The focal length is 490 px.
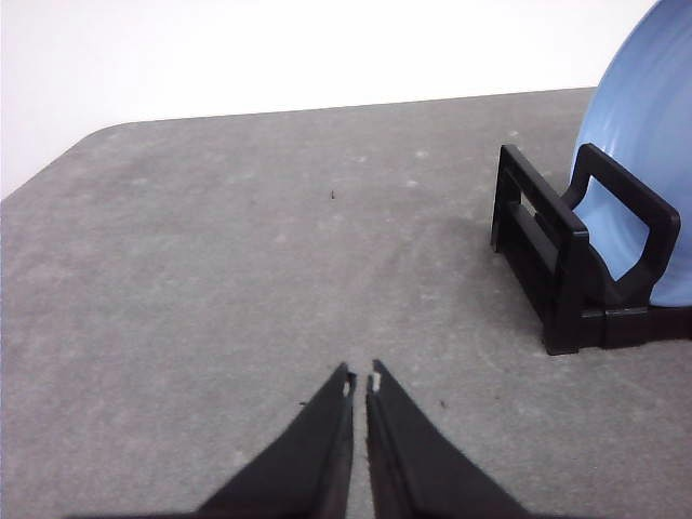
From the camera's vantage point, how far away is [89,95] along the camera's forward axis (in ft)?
2.238

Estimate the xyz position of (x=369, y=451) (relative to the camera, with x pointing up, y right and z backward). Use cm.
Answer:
(-4.2, 0.2, -10.6)

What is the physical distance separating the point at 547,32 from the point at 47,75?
66.9cm

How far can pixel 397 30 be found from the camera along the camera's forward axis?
639mm

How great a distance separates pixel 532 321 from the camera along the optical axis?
0.299 m

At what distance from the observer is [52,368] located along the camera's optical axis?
0.294 metres

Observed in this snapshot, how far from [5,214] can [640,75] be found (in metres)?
0.558

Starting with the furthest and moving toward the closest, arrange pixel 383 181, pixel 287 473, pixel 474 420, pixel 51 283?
pixel 383 181 > pixel 51 283 > pixel 474 420 > pixel 287 473

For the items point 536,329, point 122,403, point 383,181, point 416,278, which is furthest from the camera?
point 383,181

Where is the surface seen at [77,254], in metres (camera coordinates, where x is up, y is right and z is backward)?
(0.003, -0.231, -0.403)

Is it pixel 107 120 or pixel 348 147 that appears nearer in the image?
pixel 348 147

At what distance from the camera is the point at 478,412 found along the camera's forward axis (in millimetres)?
246

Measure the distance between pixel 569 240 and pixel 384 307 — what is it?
0.124 meters

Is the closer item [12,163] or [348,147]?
[348,147]

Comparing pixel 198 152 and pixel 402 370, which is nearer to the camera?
pixel 402 370

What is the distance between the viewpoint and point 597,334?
27.3cm

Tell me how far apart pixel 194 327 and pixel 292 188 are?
0.202 meters

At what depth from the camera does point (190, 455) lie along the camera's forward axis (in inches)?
9.34

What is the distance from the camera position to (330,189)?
0.470 m

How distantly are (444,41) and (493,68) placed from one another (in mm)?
77

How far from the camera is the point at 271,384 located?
10.68 inches

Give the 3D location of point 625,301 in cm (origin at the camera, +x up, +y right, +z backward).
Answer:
(-2.3, 14.4, -26.7)

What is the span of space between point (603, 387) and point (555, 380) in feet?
0.076
